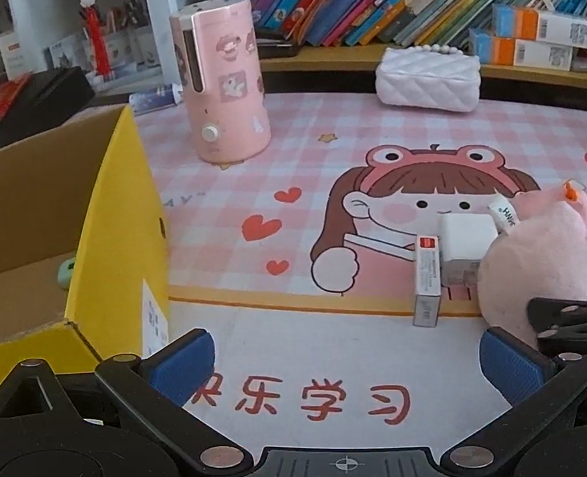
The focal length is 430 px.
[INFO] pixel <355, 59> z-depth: 54.4 cm
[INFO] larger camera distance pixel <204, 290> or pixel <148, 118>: pixel <148, 118>
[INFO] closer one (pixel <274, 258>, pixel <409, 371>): pixel <409, 371>
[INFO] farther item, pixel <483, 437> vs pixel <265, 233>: pixel <265, 233>
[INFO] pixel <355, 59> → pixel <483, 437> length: 56.1 cm
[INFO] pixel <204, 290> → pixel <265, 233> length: 7.1 cm
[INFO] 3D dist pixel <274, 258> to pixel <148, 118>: 36.6 cm
